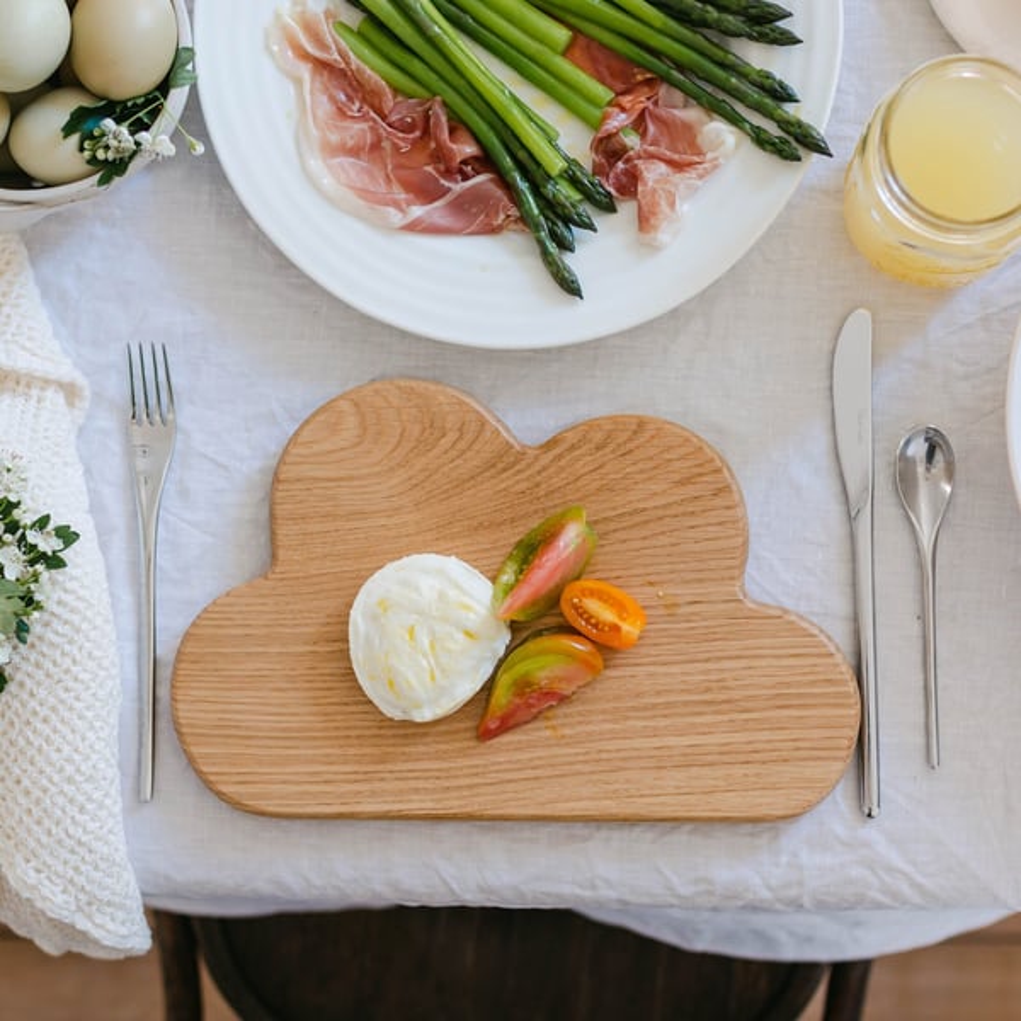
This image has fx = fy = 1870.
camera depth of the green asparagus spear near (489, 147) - 825 mm
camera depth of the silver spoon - 810 mm
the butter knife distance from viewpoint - 812 mm
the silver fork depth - 826 mm
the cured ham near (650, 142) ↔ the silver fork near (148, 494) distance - 270 mm
